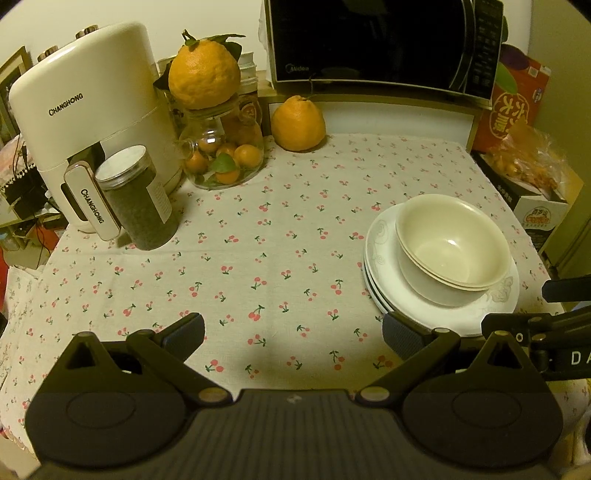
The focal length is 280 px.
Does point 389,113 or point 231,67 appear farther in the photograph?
point 389,113

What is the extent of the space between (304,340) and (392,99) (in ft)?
1.603

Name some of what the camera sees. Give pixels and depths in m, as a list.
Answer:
- white appliance [85,110]: 0.230 m
- microwave [380,44]: 0.347 m
- cherry-print tablecloth [258,236]: 0.330 m
- dark canister [135,199]: 0.272 m
- big orange [203,75]: 0.266 m

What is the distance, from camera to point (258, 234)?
33.1cm

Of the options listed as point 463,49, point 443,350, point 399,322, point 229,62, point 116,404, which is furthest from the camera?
point 463,49

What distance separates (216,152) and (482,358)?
406 millimetres

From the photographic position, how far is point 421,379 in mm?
65

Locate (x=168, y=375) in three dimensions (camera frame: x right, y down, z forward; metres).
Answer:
(-0.035, 0.036, 0.067)

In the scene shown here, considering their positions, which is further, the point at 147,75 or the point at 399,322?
the point at 147,75

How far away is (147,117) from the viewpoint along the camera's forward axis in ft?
0.992

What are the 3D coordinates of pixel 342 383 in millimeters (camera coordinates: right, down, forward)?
(43, 113, 212)

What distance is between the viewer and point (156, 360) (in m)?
0.074

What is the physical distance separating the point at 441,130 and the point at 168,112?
55.5 cm

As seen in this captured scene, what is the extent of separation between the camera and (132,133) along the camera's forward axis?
11.46 inches

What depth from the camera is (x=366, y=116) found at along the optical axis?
1.642 ft

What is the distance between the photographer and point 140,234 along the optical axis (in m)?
0.307

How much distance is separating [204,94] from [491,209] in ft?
1.466

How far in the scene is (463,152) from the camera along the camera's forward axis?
45.8 centimetres
